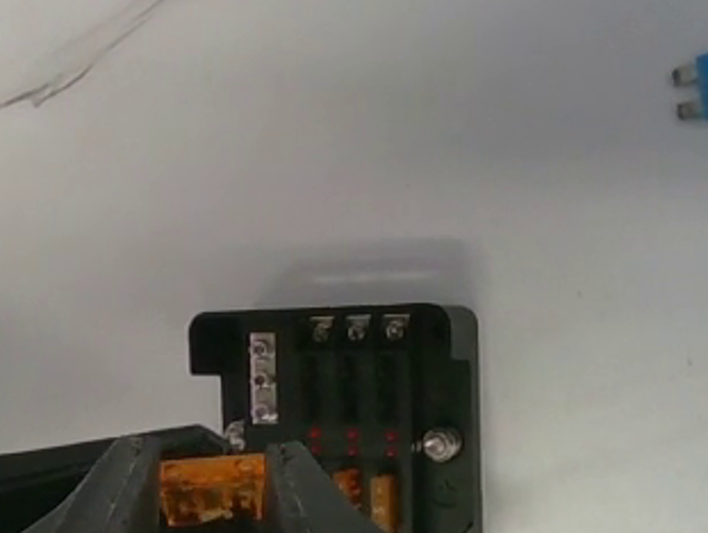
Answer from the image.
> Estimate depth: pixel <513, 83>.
Somewhere near 28.8 centimetres.
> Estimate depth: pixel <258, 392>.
Somewhere near 28.8 centimetres.
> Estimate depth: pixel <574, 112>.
Somewhere near 28.1 centimetres.
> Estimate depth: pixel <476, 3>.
Somewhere near 29.3 centimetres.
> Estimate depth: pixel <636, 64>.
Somewhere near 27.5 centimetres.
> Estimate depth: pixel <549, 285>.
Somewhere near 28.1 centimetres.
